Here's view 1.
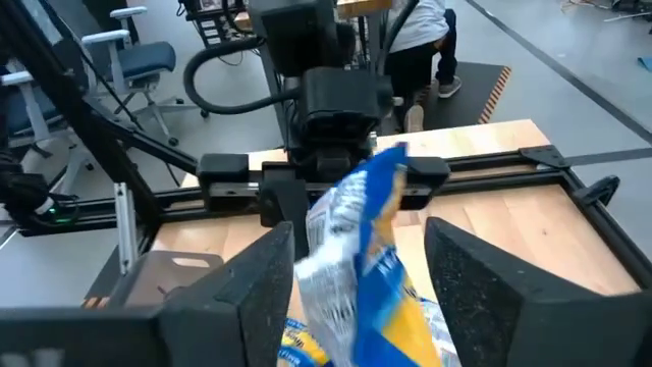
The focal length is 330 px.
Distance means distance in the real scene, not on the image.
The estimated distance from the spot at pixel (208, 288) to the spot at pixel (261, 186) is 6.5 in.
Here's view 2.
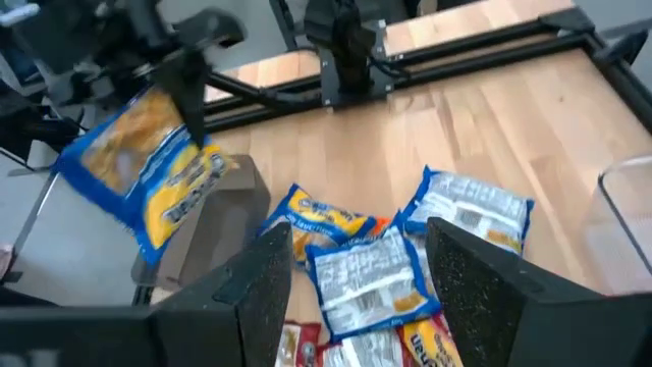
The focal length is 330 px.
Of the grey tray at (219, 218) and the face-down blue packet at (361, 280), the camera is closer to the face-down blue packet.
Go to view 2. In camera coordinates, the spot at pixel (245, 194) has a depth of 19.2 in.
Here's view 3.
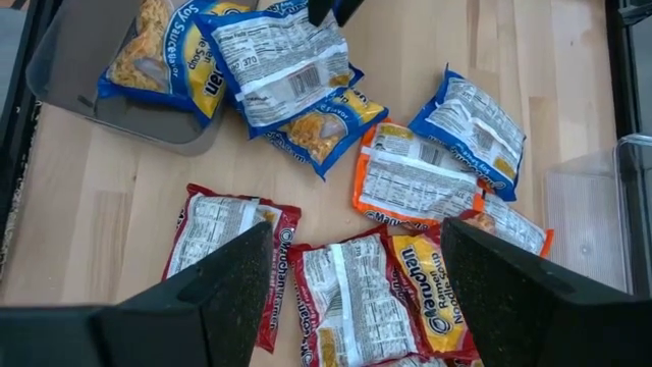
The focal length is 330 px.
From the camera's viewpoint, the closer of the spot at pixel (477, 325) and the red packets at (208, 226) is the spot at pixel (477, 325).
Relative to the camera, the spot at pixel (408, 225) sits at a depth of 14.4 in.
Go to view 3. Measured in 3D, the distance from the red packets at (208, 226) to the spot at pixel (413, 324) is 8.3 in.
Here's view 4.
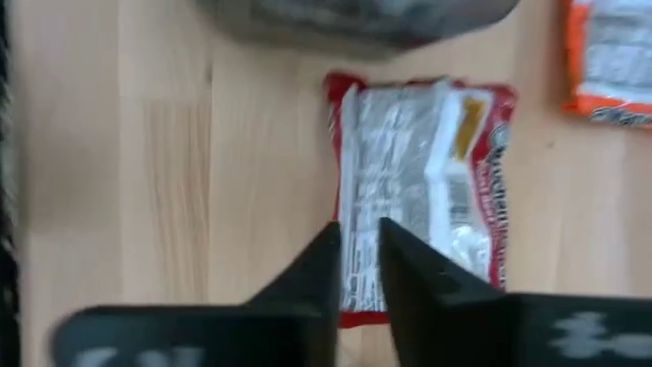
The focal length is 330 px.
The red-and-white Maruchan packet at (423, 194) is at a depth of 6.6 in.
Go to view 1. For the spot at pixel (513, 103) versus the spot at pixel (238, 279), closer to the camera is the spot at pixel (238, 279).
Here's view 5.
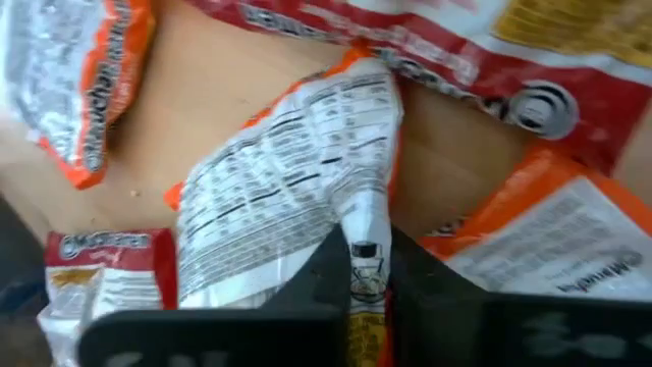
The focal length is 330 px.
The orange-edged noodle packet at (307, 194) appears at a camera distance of 4.1 in.
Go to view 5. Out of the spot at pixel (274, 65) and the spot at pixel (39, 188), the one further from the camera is the spot at pixel (39, 188).
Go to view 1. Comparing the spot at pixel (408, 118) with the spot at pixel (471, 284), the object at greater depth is the spot at pixel (408, 118).
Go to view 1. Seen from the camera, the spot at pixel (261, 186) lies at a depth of 8.9 in.
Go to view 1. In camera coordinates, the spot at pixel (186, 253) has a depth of 18.3 in.
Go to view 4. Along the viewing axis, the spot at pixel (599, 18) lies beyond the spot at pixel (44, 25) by 1.3 in.
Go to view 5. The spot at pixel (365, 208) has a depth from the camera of 3.5 in.
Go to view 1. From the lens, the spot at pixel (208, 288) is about 2.5 in away.
